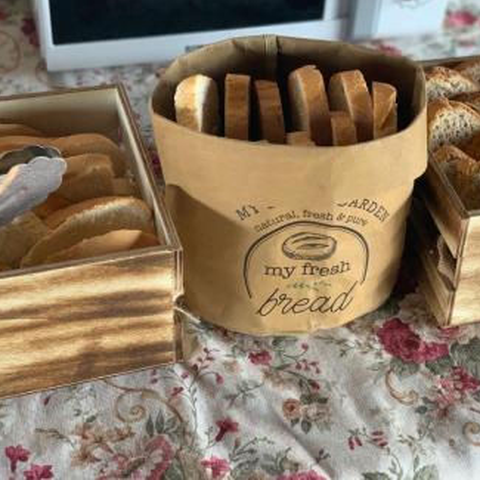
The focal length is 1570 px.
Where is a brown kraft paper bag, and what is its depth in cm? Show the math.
Location: (288, 195)
Endpoints: (279, 331), (300, 39)
Apparent size = √((300 - 279)² + (331 - 39)²) = 293 px
Actual size ≈ 22.0 cm
Distance = focal length × actual size / apparent size = 1570 × 22.0 / 293 = 117.9 cm
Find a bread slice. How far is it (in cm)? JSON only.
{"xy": [55, 142], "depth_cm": 124.6}
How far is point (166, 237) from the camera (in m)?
1.149
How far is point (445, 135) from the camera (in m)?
1.281
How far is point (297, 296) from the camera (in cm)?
121.3
